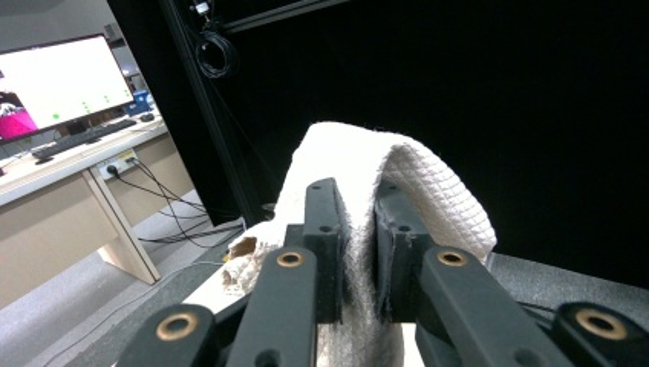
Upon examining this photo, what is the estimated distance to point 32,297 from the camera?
6.153 feet

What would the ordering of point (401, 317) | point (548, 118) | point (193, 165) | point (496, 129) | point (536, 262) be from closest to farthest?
point (401, 317)
point (548, 118)
point (496, 129)
point (536, 262)
point (193, 165)

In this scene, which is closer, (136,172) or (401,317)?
(401,317)

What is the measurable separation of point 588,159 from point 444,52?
18.69 inches

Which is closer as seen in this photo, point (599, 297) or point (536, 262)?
point (599, 297)

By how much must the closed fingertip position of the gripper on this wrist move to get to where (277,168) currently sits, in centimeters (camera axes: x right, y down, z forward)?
(-22.2, -7.6, 140.4)

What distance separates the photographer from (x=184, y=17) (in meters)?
1.25

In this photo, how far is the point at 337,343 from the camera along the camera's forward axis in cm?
8.7

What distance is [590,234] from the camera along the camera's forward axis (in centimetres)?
96.1

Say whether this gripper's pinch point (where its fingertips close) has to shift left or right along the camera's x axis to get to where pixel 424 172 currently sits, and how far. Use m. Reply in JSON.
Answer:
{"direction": "right", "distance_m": 0.024}

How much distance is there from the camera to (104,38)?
1.67m

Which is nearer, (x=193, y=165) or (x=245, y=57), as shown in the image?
(x=245, y=57)

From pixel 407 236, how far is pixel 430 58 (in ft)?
3.24

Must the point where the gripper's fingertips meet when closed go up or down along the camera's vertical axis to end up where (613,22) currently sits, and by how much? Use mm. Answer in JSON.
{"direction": "up", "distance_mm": 360}

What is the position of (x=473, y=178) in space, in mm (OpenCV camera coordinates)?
(476, -19, 1058)

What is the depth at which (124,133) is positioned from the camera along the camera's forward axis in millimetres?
1575

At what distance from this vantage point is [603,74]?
769 millimetres

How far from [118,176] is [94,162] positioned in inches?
4.73

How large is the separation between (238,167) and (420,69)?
0.92 m

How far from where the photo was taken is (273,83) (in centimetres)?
128.5

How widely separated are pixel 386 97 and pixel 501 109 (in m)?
0.34

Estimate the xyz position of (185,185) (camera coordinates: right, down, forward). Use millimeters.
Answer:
(-741, 9, 1775)

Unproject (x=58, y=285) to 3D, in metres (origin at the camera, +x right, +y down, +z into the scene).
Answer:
(-1.557, 0.594, 1.932)

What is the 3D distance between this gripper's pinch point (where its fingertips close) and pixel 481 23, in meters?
0.92

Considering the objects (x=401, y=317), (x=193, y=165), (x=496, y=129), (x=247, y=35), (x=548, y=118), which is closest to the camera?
(x=401, y=317)

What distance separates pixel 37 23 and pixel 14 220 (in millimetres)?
4804

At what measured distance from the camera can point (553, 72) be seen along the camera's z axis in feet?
2.67
